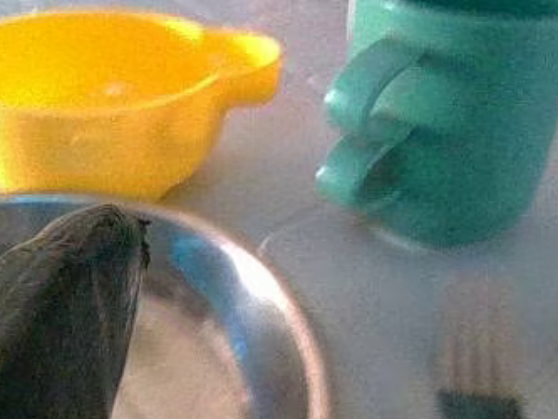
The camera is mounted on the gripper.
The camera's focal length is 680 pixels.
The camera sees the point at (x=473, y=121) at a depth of 211 millimeters.
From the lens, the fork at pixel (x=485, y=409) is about 192 millimeters away.
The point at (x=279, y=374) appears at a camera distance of 178 millimeters.
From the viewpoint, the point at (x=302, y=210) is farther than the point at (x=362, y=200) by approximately 51 millimeters.
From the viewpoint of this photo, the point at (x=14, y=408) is 64 millimeters away.
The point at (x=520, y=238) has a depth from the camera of 265 millimeters.
